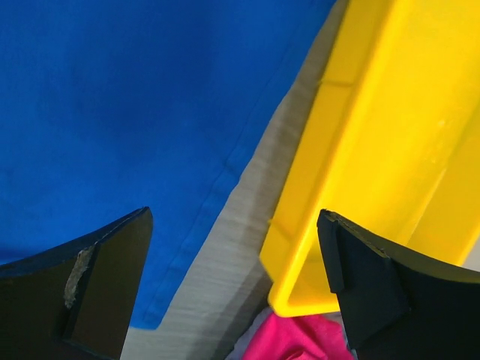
Euclidean distance to the blue cloth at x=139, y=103 from fingertips	10.4 centimetres
the yellow bin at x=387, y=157 lateral displacement from the jaws	right: 15.5 centimetres
jaw tips to the yellow bin forward along the approach axis	13.2 centimetres
